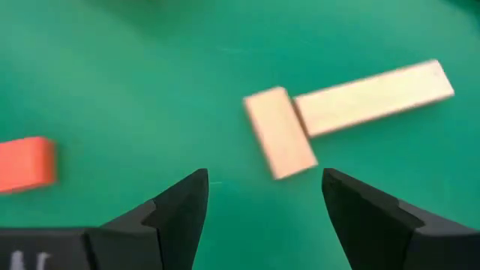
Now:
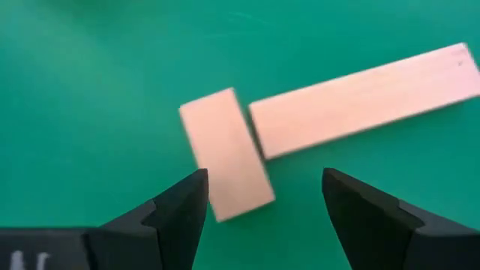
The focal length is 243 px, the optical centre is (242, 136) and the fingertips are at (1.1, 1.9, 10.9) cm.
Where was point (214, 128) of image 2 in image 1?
[273, 113]
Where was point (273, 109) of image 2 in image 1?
[313, 102]
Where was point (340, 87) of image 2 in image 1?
[357, 88]
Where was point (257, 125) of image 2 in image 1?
[302, 113]
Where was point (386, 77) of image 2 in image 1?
[387, 82]
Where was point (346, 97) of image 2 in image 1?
[361, 95]
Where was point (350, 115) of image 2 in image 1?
[365, 108]
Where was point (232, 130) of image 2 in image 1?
[284, 116]
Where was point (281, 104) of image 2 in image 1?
[318, 99]
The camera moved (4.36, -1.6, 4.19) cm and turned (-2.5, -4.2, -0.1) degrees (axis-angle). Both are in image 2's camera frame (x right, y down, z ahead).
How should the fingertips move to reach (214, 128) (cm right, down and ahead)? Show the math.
Same point in image 1: (273, 113)
Lens distortion: small
Corrected for the turn = (273, 113) rotated by (2.5, 4.2, 0.1) degrees = (292, 102)
Parallax in x = 292 − 214 = 78 px
Pixels from centre = 292 − 242 = 50 px
Depth = (focal length × move right − pixels from centre × move ahead) / parallax = (243 × 4.36 − 50 × 4.19) / 78 = (1059.48 − 209.5) / 78 = 849.98 / 78 = 10.9 cm
Right of the camera = (x − centre x) × depth / focal length = (214 − 242) × 10.9 / 243 = -1.3 cm
Down from the camera = (y − centre y) × depth / focal length = (128 − 136) × 10.9 / 243 = -0.4 cm
Offset = (right, down, depth) − fingertips = (-1.3, -0.4, 10.9) − (1.1, 1.9, 10.9) = (-2.4, -2.3, 0.0) cm
Between the fingers? no
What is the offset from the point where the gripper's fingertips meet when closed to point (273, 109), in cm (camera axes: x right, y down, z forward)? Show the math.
Same point in image 1: (313, 102)
Lens distortion: small
Corrected for the turn = (313, 102) rotated by (2.5, 4.2, 0.1) degrees = (333, 90)
Parallax in x = 333 − 273 = 60 px
Pixels from centre = 333 − 242 = 91 px
Depth = (focal length × move right − pixels from centre × move ahead) / parallax = (243 × 4.36 − 91 × 4.19) / 60 = (1059.48 − 381.29) / 60 = 678.19 / 60 = 11.3 cm
Right of the camera = (x − centre x) × depth / focal length = (273 − 242) × 11.3 / 243 = 1.4 cm
Down from the camera = (y − centre y) × depth / focal length = (109 − 136) × 11.3 / 243 = -1.3 cm
Offset = (right, down, depth) − fingertips = (1.4, -1.3, 11.3) − (1.1, 1.9, 10.9) = (0.3, -3.2, 0.4) cm
Between the fingers? no
